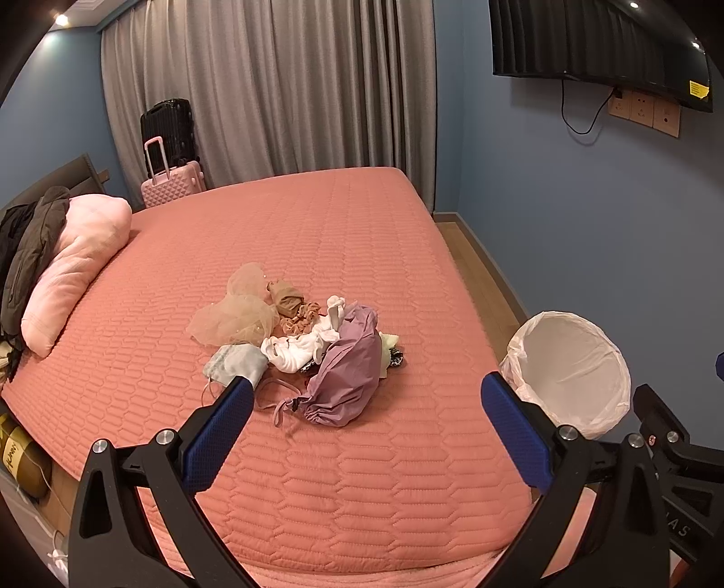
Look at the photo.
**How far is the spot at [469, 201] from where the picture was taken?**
Roughly 1582 millimetres from the viewpoint.

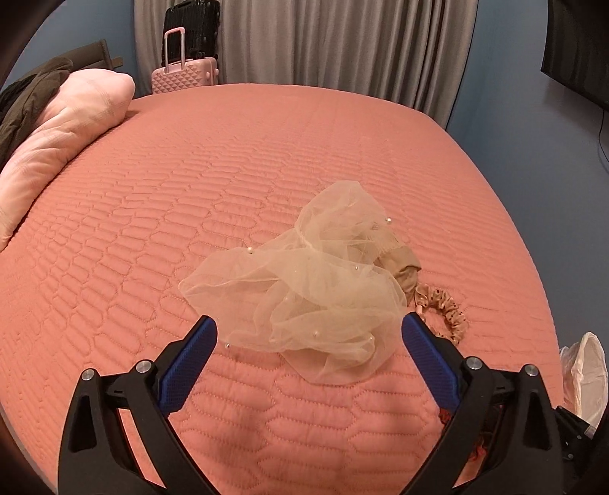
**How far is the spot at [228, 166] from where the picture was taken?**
Roughly 357 millimetres from the viewpoint.

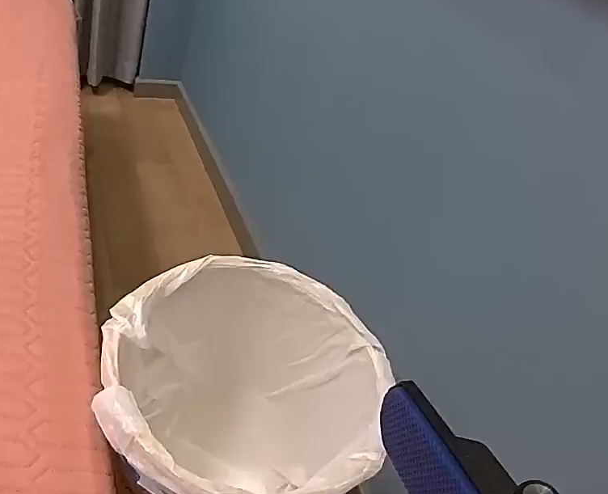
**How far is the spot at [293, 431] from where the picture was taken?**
Roughly 535 millimetres from the viewpoint.

